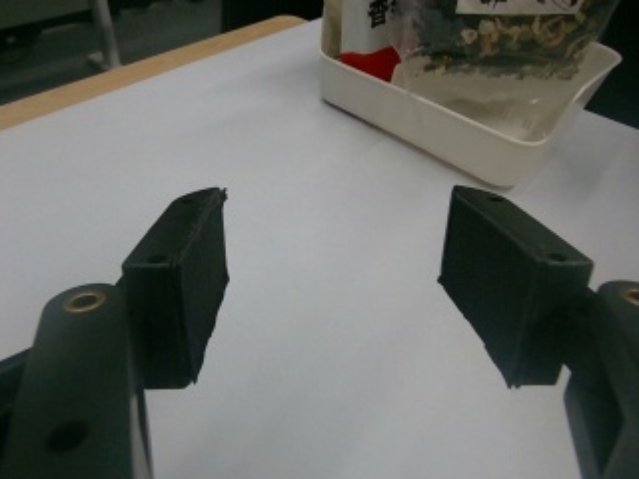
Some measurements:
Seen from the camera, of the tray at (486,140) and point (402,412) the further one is the tray at (486,140).
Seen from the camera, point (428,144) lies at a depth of 38.4 cm.
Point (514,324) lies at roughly 8.4 cm from the camera.
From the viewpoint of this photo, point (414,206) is 34.3 cm away.
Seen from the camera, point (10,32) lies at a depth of 176.7 cm.
